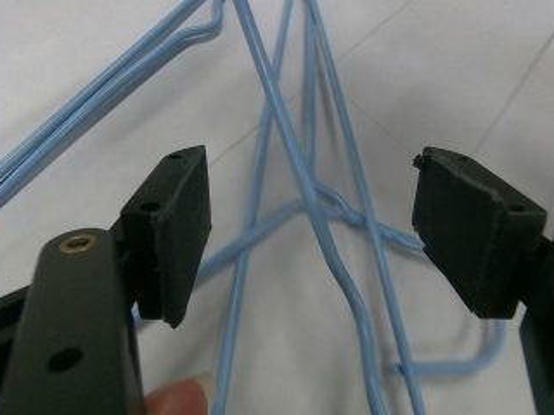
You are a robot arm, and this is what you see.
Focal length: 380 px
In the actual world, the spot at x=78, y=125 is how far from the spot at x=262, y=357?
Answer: 11.8 cm
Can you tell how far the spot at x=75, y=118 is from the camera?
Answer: 15.7 cm
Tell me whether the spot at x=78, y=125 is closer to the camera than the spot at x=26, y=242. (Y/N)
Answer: N
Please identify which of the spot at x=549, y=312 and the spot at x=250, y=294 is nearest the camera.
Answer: The spot at x=549, y=312
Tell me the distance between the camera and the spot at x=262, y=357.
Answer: 13.6 cm
